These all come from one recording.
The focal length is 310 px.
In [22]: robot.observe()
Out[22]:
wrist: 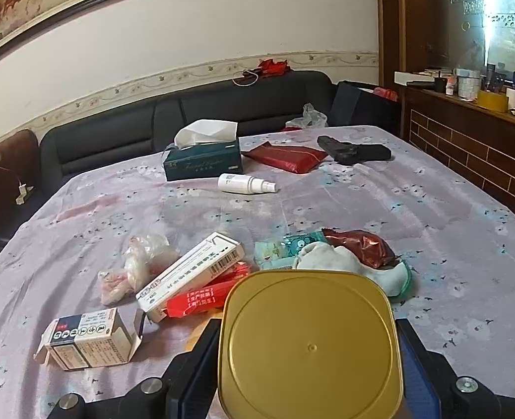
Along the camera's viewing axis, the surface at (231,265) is 285 mm out.
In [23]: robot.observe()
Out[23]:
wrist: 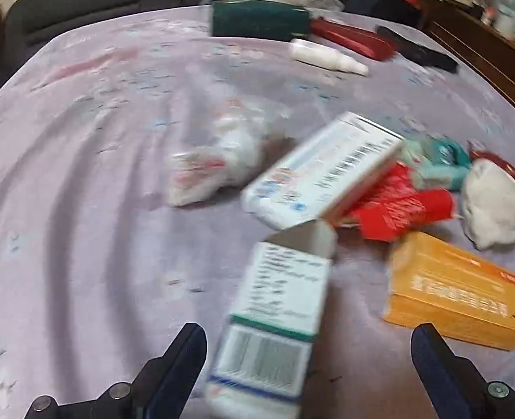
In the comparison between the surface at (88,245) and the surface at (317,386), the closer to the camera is the surface at (317,386).
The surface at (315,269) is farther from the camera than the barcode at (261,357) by 26 mm.
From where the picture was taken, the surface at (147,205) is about 195 mm away.
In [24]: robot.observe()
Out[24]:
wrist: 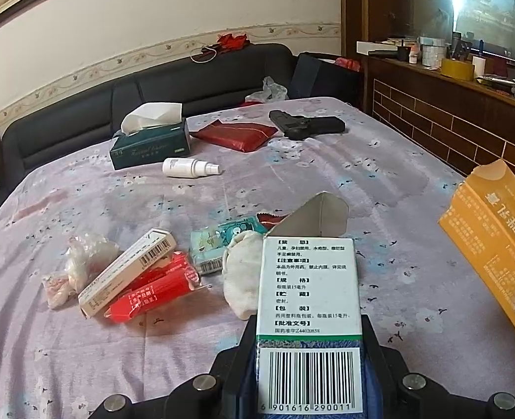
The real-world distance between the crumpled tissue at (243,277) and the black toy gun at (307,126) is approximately 383 mm.
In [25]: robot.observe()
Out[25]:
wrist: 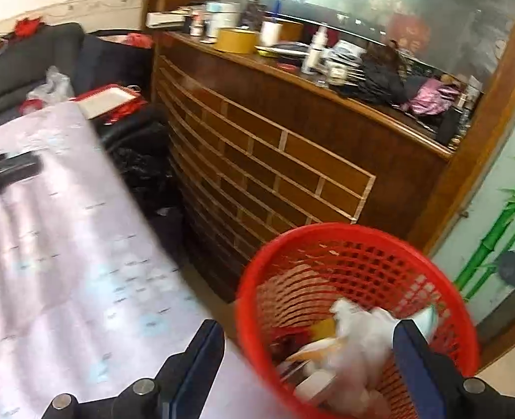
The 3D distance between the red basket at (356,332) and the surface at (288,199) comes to 432 mm.
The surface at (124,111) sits 979 mm from the camera.
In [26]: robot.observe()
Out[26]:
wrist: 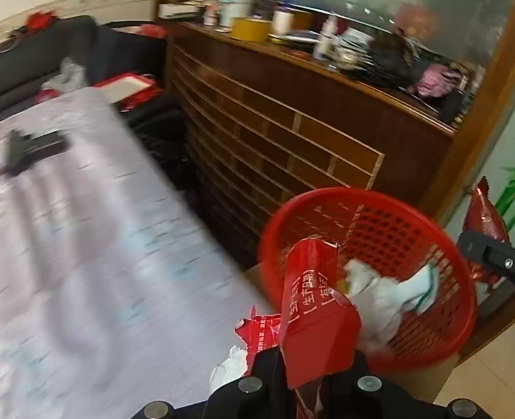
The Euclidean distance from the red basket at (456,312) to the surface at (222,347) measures 215 mm.
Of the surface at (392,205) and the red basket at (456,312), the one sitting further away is the surface at (392,205).
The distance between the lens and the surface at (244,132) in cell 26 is 800 mm.
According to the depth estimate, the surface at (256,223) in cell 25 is 802 mm from the camera.
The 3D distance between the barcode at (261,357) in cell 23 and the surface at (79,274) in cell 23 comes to 122 mm.
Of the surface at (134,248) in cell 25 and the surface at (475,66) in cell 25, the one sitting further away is the surface at (475,66) in cell 25.
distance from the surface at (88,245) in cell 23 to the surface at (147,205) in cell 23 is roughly 48 mm
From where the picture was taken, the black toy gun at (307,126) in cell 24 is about 534 mm away.
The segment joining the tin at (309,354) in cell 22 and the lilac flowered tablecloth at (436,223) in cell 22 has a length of 329 mm.
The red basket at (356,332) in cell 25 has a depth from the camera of 277 mm.
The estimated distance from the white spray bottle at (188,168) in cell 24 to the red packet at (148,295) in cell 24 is 261 mm.
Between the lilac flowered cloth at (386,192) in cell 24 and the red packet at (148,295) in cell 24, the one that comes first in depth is the red packet.
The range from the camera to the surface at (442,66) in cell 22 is 1115 mm.
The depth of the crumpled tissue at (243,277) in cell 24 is 224 mm.
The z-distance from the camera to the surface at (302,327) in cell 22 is 98 mm.
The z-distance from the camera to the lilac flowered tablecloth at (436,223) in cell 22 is 342 mm.
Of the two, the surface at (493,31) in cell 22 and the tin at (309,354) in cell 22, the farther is the surface at (493,31) in cell 22.
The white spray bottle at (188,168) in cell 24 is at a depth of 444 mm.
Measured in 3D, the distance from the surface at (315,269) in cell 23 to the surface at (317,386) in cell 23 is 59 mm.
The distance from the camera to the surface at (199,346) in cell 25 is 96 mm.
